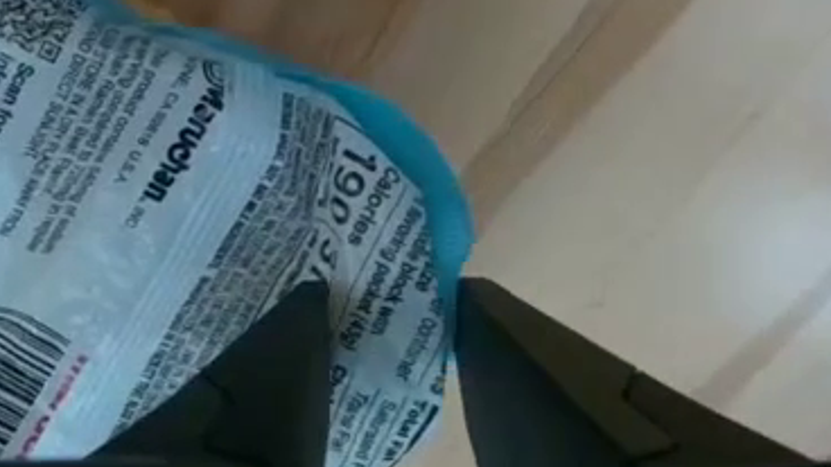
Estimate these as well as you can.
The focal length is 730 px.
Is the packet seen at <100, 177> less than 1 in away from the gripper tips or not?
nope
